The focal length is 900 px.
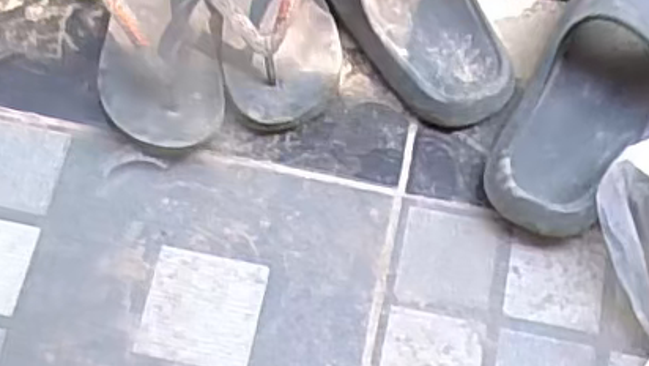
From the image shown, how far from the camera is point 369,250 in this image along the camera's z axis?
689 millimetres

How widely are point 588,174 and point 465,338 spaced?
6.14 inches

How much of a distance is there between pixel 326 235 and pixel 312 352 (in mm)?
93

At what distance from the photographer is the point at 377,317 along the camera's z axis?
2.182 feet

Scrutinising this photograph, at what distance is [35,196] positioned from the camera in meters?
0.699

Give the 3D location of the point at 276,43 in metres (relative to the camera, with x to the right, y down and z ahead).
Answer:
(-0.038, -0.109, 0.719)

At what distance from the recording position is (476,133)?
0.738 meters

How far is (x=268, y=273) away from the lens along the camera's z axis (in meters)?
0.679

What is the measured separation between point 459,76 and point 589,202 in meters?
0.149

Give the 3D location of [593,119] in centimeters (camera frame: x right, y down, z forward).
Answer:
(20.9, -4.9, 71.5)

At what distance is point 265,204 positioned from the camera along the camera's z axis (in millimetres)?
704

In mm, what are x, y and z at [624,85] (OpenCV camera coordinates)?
(237, -76, 729)

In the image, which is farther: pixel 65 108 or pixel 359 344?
pixel 65 108

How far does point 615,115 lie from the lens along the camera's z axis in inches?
28.28

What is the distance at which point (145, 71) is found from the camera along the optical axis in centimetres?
72.0

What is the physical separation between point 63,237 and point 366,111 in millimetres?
262

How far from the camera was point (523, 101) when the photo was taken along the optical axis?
0.728m

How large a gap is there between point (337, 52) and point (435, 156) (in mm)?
119

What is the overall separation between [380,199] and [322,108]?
91 millimetres

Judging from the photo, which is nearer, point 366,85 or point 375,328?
point 375,328

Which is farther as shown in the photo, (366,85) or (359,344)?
(366,85)
